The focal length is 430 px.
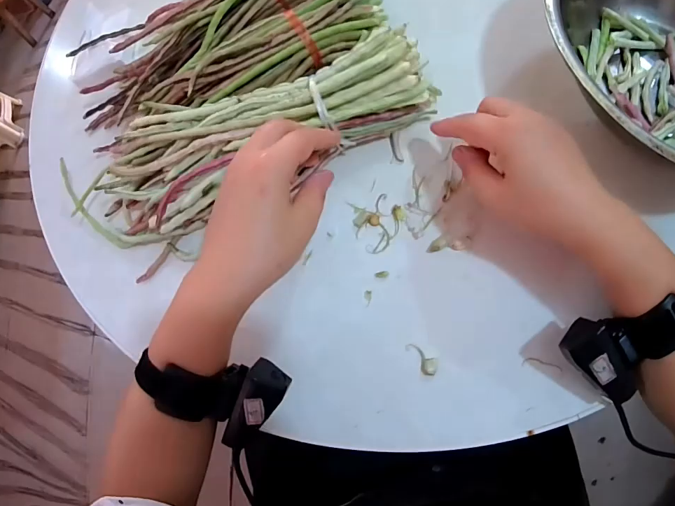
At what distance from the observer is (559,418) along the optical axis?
0.285m

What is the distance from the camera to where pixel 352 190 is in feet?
1.214

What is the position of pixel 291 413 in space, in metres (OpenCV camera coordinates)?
(-0.040, 0.136, 0.346)

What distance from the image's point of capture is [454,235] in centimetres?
33.5

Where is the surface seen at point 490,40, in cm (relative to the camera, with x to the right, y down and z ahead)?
(15.1, -20.8, 36.9)

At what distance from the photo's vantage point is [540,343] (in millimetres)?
303

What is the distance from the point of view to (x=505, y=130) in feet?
0.837

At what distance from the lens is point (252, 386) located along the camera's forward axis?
286mm

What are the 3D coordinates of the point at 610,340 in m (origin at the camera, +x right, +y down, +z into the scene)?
(0.181, 0.065, 0.244)

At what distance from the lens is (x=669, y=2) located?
0.844 ft

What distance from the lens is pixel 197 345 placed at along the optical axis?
0.260 m

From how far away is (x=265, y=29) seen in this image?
0.360 metres
